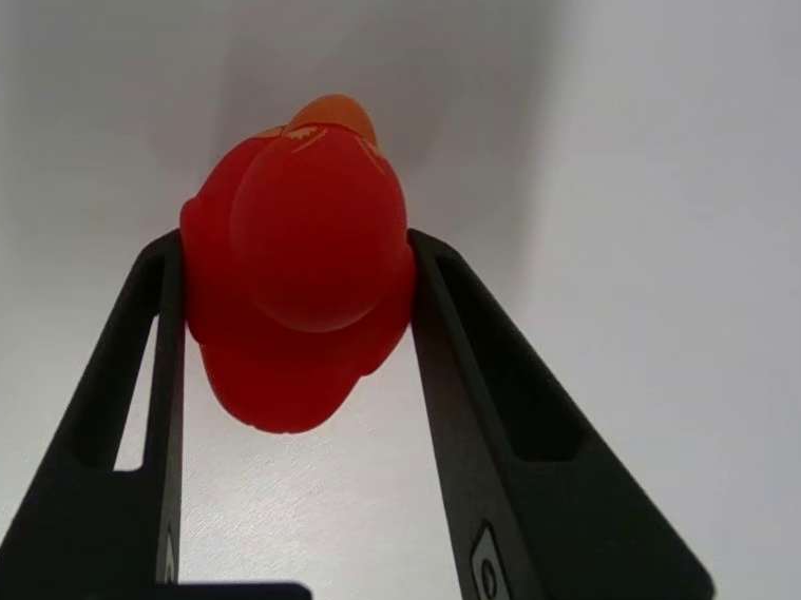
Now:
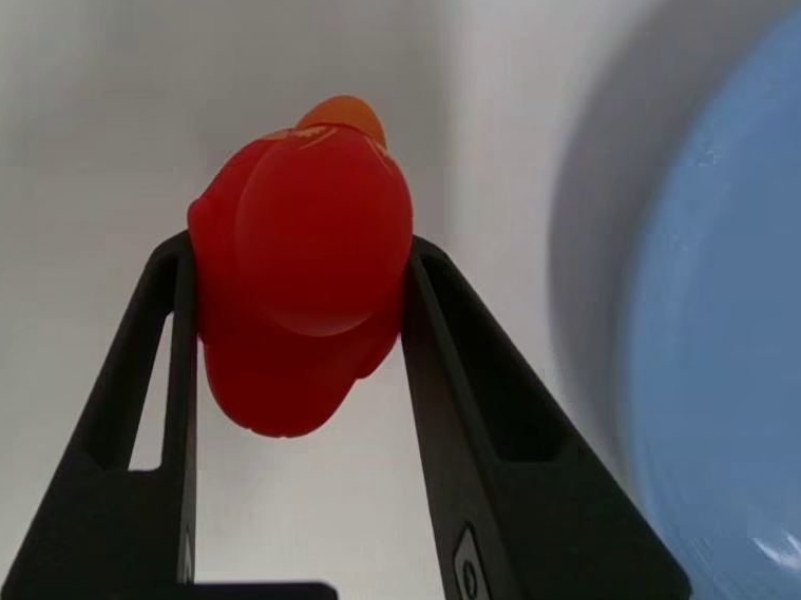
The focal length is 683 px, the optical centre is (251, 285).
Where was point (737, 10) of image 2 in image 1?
out of view
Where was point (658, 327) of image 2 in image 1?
out of view
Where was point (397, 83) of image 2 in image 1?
out of view
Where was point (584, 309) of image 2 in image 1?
out of view
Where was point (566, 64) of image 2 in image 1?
out of view
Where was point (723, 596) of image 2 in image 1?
out of view
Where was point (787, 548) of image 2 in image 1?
out of view
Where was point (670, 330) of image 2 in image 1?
out of view
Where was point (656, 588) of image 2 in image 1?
on the gripper
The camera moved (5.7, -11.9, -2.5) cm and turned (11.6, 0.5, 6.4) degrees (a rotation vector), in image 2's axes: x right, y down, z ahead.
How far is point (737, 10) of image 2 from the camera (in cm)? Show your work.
Match in image 1: out of view, so can't triangulate
Depth by eye ≈ 17.3 cm
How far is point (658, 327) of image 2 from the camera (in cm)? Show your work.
Match in image 1: out of view, so can't triangulate
Depth by eye ≈ 16.0 cm
